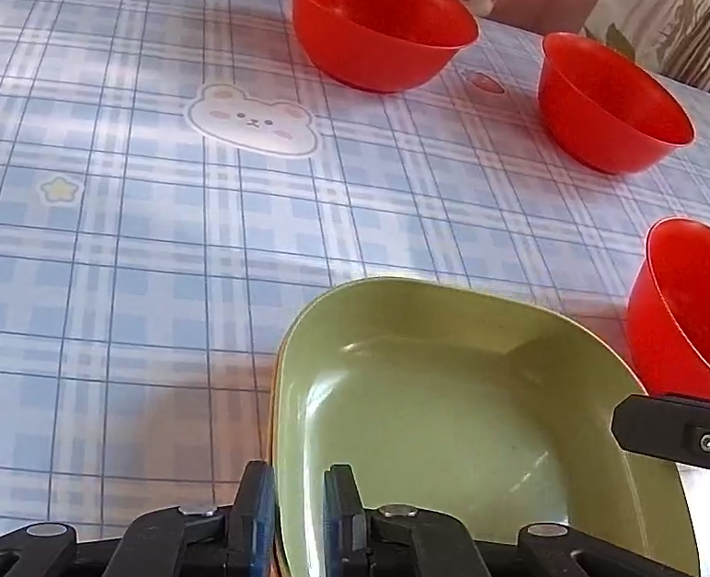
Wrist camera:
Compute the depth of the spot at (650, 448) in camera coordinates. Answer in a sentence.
Measured from the camera, the spot at (650, 448) is 0.197 metres away.

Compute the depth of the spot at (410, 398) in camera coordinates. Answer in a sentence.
Measured from the camera, the spot at (410, 398) is 0.226 metres away.

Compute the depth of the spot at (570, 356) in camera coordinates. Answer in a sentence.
Measured from the camera, the spot at (570, 356) is 0.241 metres away.

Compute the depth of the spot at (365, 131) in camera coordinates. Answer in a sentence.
Measured from the camera, the spot at (365, 131) is 0.367 metres away.

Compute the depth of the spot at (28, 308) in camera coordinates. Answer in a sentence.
Measured from the camera, the spot at (28, 308) is 0.227 metres away.

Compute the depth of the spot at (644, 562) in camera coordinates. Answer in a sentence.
Measured from the camera, the spot at (644, 562) is 0.085 metres away.

